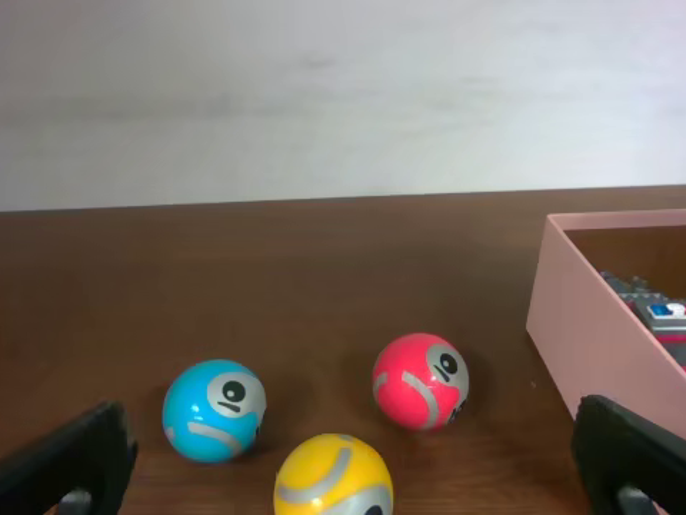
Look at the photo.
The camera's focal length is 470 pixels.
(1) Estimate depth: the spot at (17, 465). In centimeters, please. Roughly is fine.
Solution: 7 centimeters
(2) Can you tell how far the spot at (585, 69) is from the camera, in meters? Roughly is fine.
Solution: 0.54 meters
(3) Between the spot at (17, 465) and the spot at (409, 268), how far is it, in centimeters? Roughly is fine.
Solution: 42 centimeters
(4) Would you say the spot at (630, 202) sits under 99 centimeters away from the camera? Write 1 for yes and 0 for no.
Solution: 1
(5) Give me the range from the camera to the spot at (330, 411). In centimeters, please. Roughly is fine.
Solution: 32 centimeters
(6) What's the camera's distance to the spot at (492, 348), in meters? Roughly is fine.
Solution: 0.36 meters
